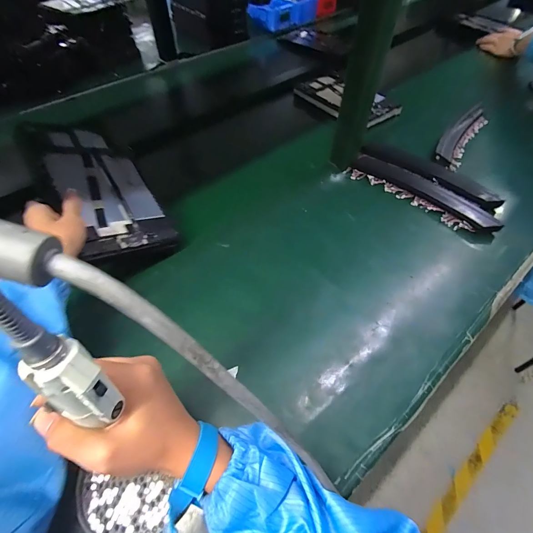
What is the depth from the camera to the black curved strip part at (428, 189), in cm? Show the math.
Edges: (360, 151), (502, 224)
True size across the line of sight ≈ 30.9 cm
Size in the image = sqrt((502 - 360)^2 + (224 - 151)^2) = 160 px
Focal length ≈ 310 px
Distance = focal length * true size / size in the image = 310 * 30.9 / 160 = 59.9 cm
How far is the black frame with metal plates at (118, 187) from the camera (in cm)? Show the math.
Edges: (78, 129), (133, 251)
True size across the line of sight ≈ 20.6 cm
Size in the image = sqrt((133 - 78)^2 + (251 - 129)^2) = 134 px
Distance = focal length * true size / size in the image = 310 * 20.6 / 134 = 47.7 cm
